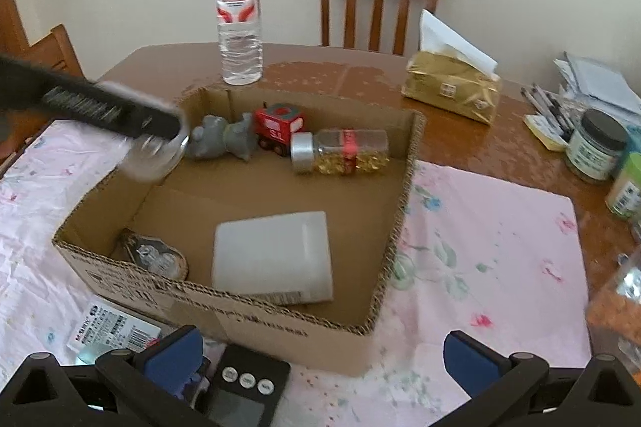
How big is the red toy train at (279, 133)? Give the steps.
Real size ≈ 5.4 cm
Edges: (279, 103), (279, 155)
Size in pixels = 155 - 103 = 52 px
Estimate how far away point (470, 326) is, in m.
0.277
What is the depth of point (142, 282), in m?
0.226
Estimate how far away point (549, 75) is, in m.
1.049
